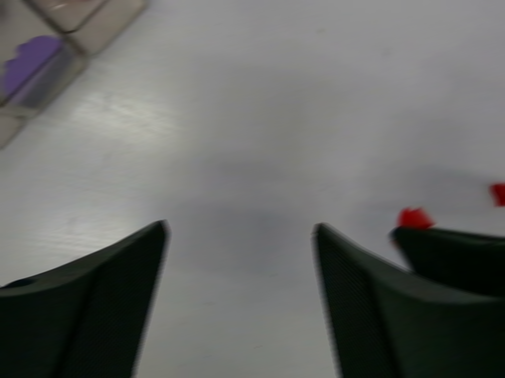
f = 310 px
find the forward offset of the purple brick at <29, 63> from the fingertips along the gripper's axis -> Around 5.6 in.
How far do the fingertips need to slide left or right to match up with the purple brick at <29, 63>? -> Left: 6.6 in.
